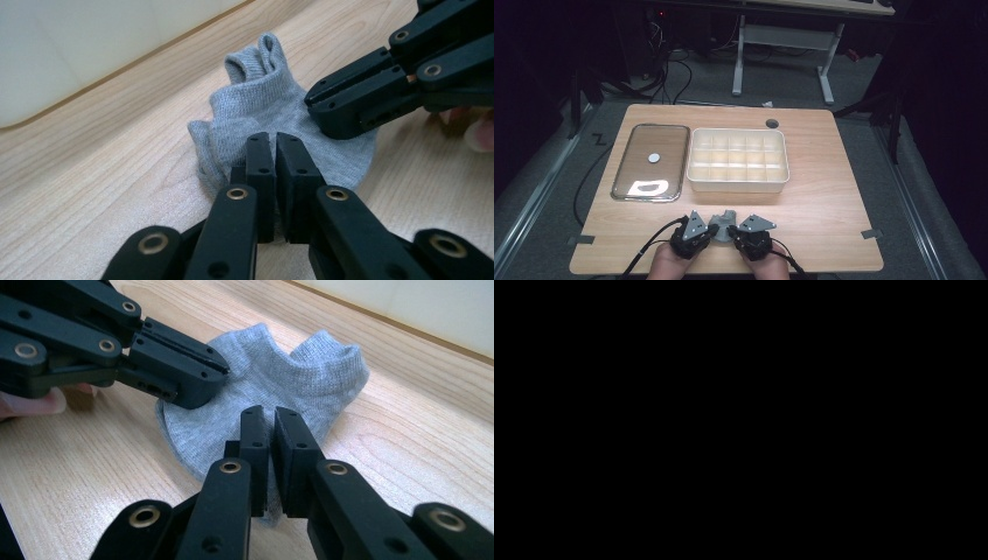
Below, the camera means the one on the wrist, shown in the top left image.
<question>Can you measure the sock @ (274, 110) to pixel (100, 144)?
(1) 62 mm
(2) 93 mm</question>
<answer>(2) 93 mm</answer>
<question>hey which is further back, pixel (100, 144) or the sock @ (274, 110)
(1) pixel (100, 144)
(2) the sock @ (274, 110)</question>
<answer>(1) pixel (100, 144)</answer>
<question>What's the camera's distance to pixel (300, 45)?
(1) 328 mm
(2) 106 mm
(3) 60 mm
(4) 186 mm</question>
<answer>(4) 186 mm</answer>
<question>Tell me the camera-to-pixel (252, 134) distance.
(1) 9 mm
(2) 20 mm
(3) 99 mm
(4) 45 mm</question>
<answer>(3) 99 mm</answer>
